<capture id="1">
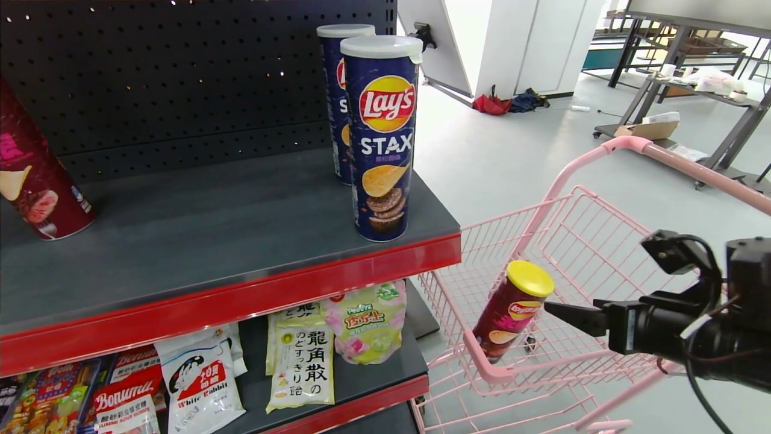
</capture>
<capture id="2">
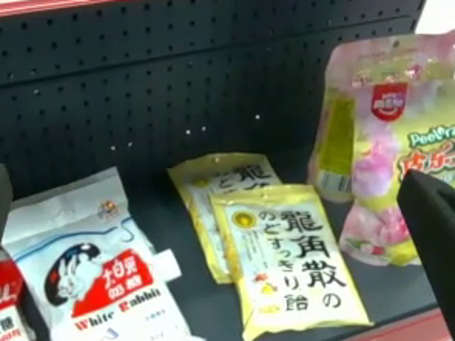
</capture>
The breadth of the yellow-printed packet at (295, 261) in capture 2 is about 0.126 meters.
